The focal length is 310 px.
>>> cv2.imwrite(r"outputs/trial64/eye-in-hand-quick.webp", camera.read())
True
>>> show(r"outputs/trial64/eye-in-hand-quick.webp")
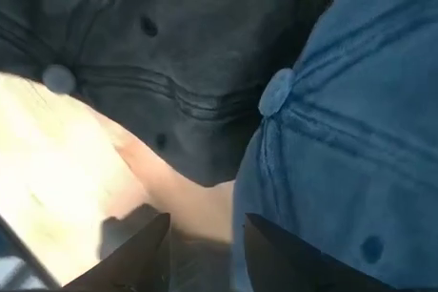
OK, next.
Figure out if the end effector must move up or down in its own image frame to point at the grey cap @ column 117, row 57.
Up, in the image.

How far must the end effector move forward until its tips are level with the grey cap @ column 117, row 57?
3.1 in in the pointing direction.

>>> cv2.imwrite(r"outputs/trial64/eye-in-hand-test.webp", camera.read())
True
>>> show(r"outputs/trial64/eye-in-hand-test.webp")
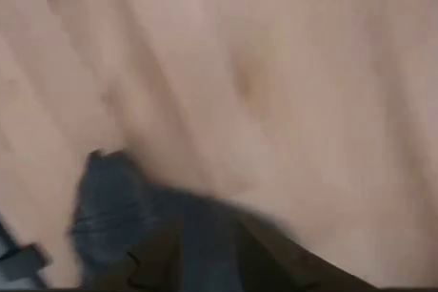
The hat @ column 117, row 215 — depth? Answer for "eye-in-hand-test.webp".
About 8.4 in from the camera.

